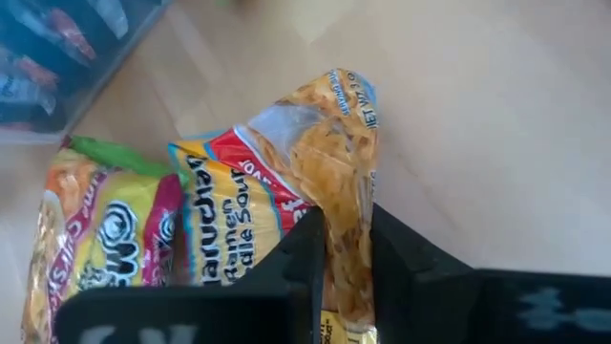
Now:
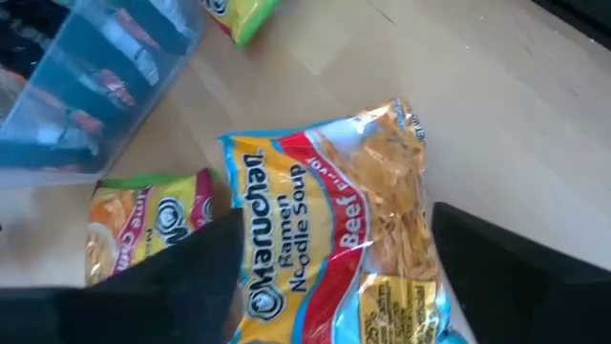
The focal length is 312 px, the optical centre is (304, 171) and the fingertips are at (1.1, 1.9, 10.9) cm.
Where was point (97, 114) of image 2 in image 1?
[49, 65]
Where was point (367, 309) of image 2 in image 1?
out of view
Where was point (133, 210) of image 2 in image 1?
[84, 195]
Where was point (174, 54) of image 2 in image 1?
[146, 2]
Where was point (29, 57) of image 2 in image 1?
out of view
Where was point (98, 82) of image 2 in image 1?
[49, 25]
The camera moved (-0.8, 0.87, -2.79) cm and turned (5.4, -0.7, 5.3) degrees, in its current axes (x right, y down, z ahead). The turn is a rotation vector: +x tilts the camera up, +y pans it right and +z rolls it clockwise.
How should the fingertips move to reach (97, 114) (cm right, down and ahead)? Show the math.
Same point in image 1: (49, 65)
Lens distortion: small
With the camera's turn undone = (49, 65) rotated by (-5.4, 0.7, -5.3) degrees = (54, 120)
Parallax in x = 54 - 97 = -43 px
Pixels from centre = 54 - 304 = -250 px
Depth = (focal length * move right - pixels from centre * move ahead) / parallax = (312 * (-0.8) - (-250) * (-2.79)) / (-43) = (-249.6 - 697.5) / (-43) = -947.1 / (-43) = 22.0 cm
Right of the camera ≈ -14.8 cm
Down from the camera ≈ -4.1 cm
From the fingertips = (right, down, depth) - fingertips = (-14.8, -4.1, 22.0) - (1.1, 1.9, 10.9) = (-15.9, -6.0, 11.1) cm
Between the fingers? no
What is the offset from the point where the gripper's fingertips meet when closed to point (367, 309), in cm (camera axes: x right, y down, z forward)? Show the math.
Same point in image 1: out of view, so can't triangulate
Depth by eye ≈ 12.4 cm
Right of the camera = (x - centre x) * depth / focal length = (367 - 304) * 12.4 / 312 = 2.5 cm
Down from the camera = (y - centre y) * depth / focal length = (309 - 171) * 12.4 / 312 = 5.5 cm
From the fingertips = (right, down, depth) - fingertips = (2.5, 5.5, 12.4) - (1.1, 1.9, 10.9) = (1.4, 3.6, 1.5) cm
Between the fingers? no
